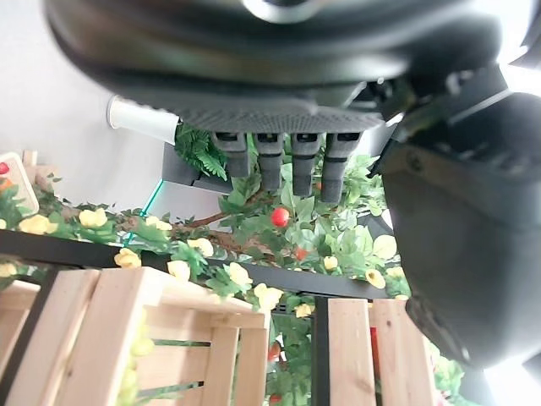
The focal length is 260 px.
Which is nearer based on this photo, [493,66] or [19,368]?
[493,66]

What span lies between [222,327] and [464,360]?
570 mm

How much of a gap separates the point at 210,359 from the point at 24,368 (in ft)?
1.235

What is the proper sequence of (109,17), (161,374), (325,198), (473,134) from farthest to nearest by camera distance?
(161,374) → (325,198) → (473,134) → (109,17)

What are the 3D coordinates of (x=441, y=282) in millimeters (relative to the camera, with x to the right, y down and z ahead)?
(54, 25, 90)

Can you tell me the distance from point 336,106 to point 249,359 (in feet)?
2.026

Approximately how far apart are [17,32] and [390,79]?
149.7 centimetres

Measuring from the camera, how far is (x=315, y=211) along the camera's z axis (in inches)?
47.06

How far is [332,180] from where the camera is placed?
15.8 cm

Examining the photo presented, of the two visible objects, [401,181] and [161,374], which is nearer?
[401,181]

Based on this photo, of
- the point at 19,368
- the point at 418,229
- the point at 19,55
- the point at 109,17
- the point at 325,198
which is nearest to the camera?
the point at 109,17

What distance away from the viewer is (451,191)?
7.2 centimetres

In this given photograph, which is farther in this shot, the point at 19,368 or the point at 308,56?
the point at 19,368

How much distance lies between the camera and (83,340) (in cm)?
23.5

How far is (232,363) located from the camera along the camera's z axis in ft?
1.804

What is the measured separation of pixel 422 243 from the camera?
0.296ft

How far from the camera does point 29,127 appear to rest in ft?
3.615

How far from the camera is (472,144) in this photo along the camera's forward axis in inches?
2.53

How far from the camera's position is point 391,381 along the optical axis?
0.332 metres

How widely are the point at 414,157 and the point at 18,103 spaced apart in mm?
1517

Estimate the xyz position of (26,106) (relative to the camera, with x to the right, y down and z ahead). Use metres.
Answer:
(-1.090, -0.433, 1.066)

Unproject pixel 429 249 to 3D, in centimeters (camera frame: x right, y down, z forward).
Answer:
(4.9, 1.3, 8.8)

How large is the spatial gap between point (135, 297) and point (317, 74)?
10.64 inches
